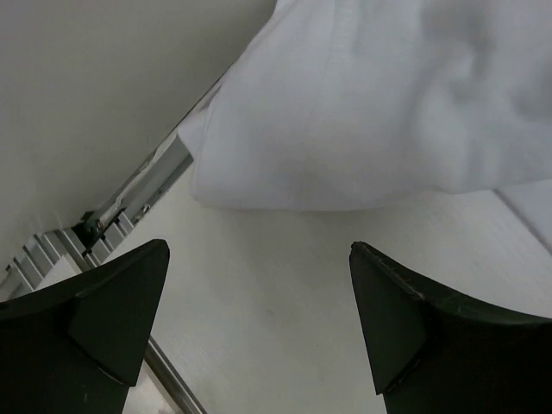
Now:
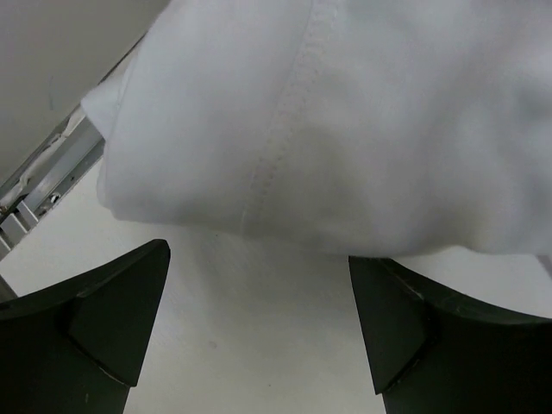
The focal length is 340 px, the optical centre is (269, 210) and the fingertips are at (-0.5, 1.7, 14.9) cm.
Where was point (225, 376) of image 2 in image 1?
[280, 340]
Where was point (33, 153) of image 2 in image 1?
[127, 179]
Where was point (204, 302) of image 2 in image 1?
[262, 275]
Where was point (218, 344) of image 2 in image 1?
[274, 312]
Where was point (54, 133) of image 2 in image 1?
[145, 162]
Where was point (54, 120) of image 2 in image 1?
[145, 152]
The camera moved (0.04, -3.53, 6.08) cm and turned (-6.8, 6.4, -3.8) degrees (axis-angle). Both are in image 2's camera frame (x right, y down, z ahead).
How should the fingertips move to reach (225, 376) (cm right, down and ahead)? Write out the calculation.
In image 1: (280, 340)
Lens distortion: small
Without the rotation = (280, 340) rotated by (6.8, -6.4, 3.8) degrees = (235, 295)
Shift in y = 295 - 376 = -81 px
Pixels from centre = 295 - 210 = 85 px
Depth = (focal length * move down - pixels from centre * move ahead) / shift = (340 * (-3.53) - 85 * 6.08) / (-81) = (-1200.2 - 516.8) / (-81) = -1717 / (-81) = 21.2 cm
Right of the camera ~ -2.8 cm
Down from the camera ~ 10.5 cm
From the fingertips = (right, down, depth) - fingertips = (-2.8, 10.5, 21.2) - (-0.5, 1.7, 14.9) = (-2.3, 8.8, 6.3) cm
Would closing now pinch that exact spot? no
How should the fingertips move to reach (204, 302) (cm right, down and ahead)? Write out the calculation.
In image 1: (262, 275)
Lens distortion: small
Without the rotation = (262, 275) rotated by (6.8, -6.4, 3.8) degrees = (221, 232)
Shift in y = 232 - 302 = -70 px
Pixels from centre = 232 - 210 = 22 px
Depth = (focal length * move down - pixels from centre * move ahead) / shift = (340 * (-3.53) - 22 * 6.08) / (-70) = (-1200.2 - 133.76) / (-70) = -1333.96 / (-70) = 19.1 cm
Right of the camera = (x - centre x) * depth / focal length = (204 - 269) * 19.1 / 340 = -3.7 cm
Down from the camera = (y - centre y) * depth / focal length = (302 - 210) * 19.1 / 340 = 5.2 cm
From the fingertips = (right, down, depth) - fingertips = (-3.7, 5.2, 19.1) - (-0.5, 1.7, 14.9) = (-3.2, 3.5, 4.2) cm
Would closing now pinch that exact spot? no
